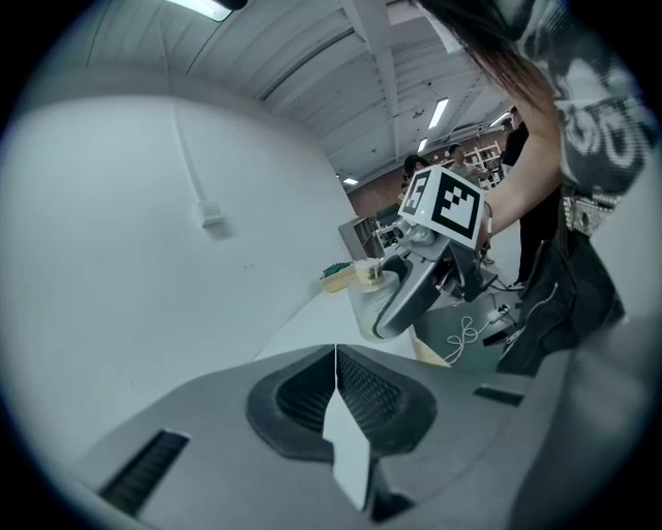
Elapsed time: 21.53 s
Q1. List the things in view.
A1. Grippers, marker cube, people, white wall, ceiling lights, cables

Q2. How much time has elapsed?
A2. 21.53 s

Q3. Which is farther out, the spot at 435,243 or the point located at 365,305?
A3. point located at 365,305

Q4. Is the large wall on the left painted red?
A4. No, it's white.

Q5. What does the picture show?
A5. A fisheye view from a gripper shows a person holding another gripper with a marker cube beside a white wall, with other people in the background.

Q6. I want to know how far the spot at 382,162 is from the camera. (Unit: cm) Just the number.
A6. 452.0

Q7. From the camera's viewpoint, is the spot at 412,146 closer in than the spot at 401,340?
A7. nope

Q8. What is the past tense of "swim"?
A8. Swam

